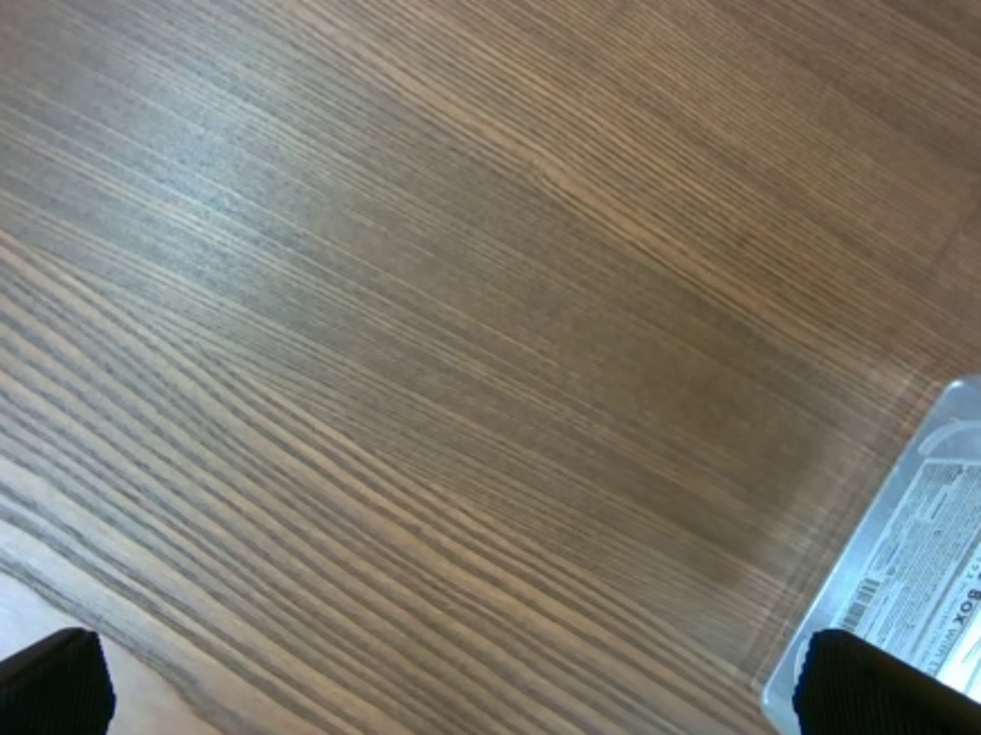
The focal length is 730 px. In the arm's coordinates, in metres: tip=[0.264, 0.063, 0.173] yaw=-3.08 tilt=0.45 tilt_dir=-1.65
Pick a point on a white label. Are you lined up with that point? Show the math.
White label: pixel (970, 502)
Spot straight below the gripper: (423, 490)
Offset right in the picture ≈ 0.182 m
Offset up in the picture ≈ 0.003 m
Picture right, in the arm's axes = (cos(yaw), sin(yaw)) = (cos(-3.08), sin(-3.08)) = (-0.998, -0.062)
Picture up, in the arm's axes = (-sin(yaw), cos(yaw)) = (0.062, -0.998)
Move = offset right × picture right + offset up × picture up = 0.182 × (-0.998, -0.062) + 0.003 × (0.062, -0.998) = (-0.181, -0.014) m
Goal = tip + move = (0.264, 0.063) + (-0.181, -0.014) = (0.083, 0.049) m
Length of the move = √((-0.181)² + (-0.014)²) = 0.182 m
Lined up (within 0.02 m)? 0.182 ≥ 0.02, so no
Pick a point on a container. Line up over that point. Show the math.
Container: pixel (977, 581)
Spot straight below the gripper: (423, 490)
Offset right in the picture ≈ 0.166 m
Offset up in the picture ≈ -0.018 m
Picture right, in the arm's axes = (cos(yaw), sin(yaw)) = (cos(-3.08), sin(-3.08)) = (-0.998, -0.062)
Picture up, in the arm's axes = (-sin(yaw), cos(yaw)) = (0.062, -0.998)
Move = offset right × picture right + offset up × picture up = 0.166 × (-0.998, -0.062) + (-0.018) × (0.062, -0.998) = (-0.167, 0.008) m
Goal = tip + move = (0.264, 0.063) + (-0.167, 0.008) = (0.097, 0.071) m
Length of the move = √((-0.167)² + 0.008²) = 0.167 m
Lined up already (within 0.02 m)? 0.167 ≥ 0.02, so no
